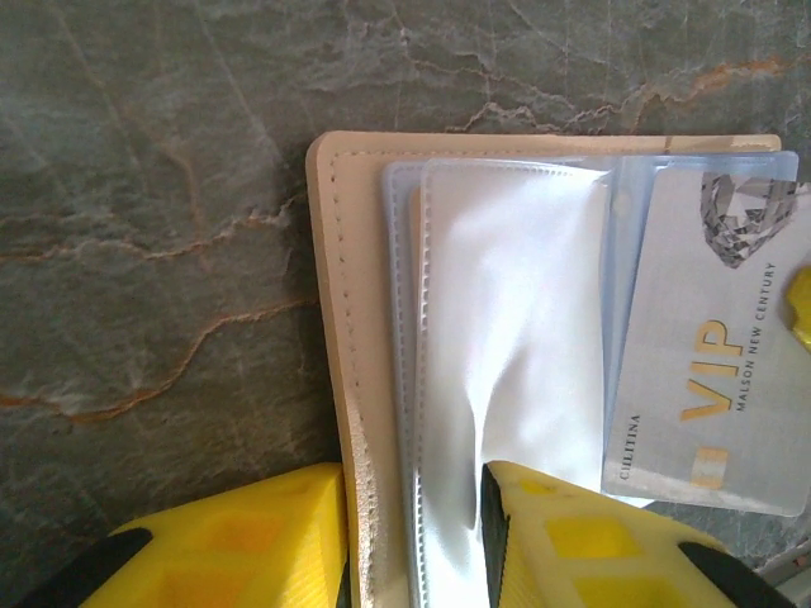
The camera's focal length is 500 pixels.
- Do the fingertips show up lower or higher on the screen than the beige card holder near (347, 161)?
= lower
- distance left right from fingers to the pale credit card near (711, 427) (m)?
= 0.077 right
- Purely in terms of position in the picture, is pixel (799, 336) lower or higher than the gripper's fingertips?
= higher
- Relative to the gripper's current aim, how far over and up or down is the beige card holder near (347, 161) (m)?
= 0.010 left; 0.057 up
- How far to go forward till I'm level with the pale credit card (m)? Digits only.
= 0.031
